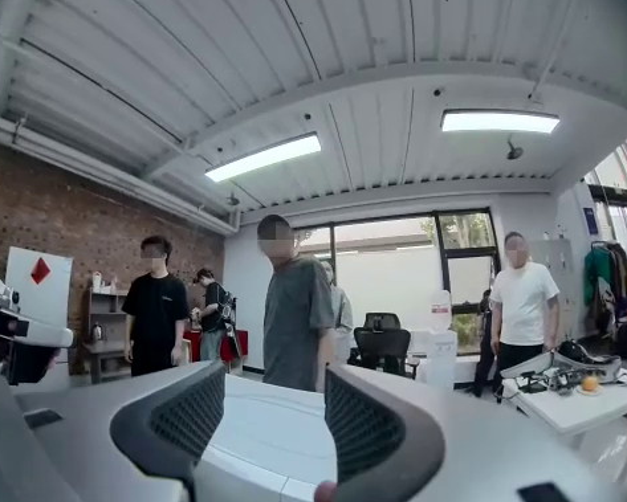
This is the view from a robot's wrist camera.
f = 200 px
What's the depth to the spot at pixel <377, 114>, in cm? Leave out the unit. 172.8
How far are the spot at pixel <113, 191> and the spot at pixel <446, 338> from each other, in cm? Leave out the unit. 445.8
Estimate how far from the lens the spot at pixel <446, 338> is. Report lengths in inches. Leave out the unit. 82.4
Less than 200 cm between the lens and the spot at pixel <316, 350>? yes
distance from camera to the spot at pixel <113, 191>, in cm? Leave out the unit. 173.0
